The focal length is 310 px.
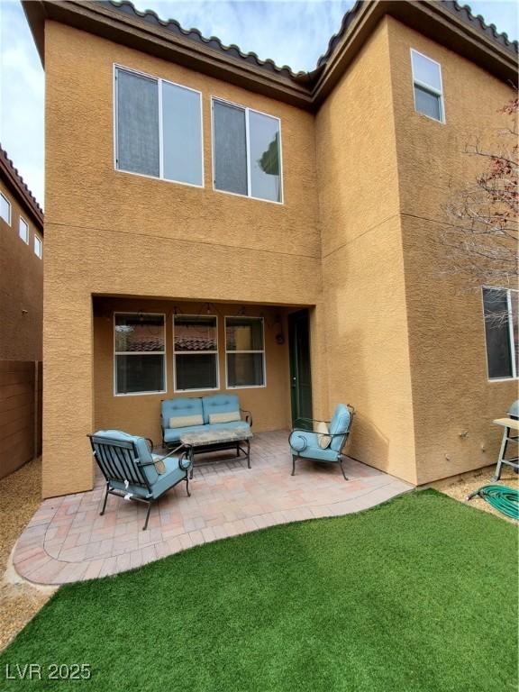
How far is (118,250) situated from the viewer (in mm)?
5363

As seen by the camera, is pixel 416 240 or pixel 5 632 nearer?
pixel 5 632

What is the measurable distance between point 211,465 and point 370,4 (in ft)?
28.4

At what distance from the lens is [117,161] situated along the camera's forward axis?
5.55 meters

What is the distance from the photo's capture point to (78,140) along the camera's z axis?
526 cm

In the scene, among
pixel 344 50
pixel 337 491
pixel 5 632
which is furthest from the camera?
pixel 344 50

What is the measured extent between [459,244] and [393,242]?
4.65ft

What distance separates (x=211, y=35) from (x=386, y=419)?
8.07 m

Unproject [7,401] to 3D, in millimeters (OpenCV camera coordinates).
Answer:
(-4579, 1007, 5551)

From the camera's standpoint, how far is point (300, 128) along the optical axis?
23.3ft

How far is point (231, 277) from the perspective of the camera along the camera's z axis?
20.2ft

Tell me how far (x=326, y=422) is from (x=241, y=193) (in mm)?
5148

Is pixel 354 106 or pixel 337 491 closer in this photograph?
pixel 337 491

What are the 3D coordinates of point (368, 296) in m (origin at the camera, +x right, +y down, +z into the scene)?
(2.07, -0.93, 5.77)

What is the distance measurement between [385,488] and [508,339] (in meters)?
4.06

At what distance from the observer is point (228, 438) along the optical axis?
5789mm

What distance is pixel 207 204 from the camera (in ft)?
20.1

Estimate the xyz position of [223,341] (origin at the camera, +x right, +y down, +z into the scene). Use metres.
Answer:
(-0.94, -0.13, 8.03)

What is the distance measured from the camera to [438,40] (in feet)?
18.8

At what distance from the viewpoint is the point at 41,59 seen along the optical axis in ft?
18.8

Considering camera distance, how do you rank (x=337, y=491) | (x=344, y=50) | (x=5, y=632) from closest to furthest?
(x=5, y=632)
(x=337, y=491)
(x=344, y=50)

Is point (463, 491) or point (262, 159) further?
point (262, 159)

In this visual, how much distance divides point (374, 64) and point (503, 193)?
11.3 ft
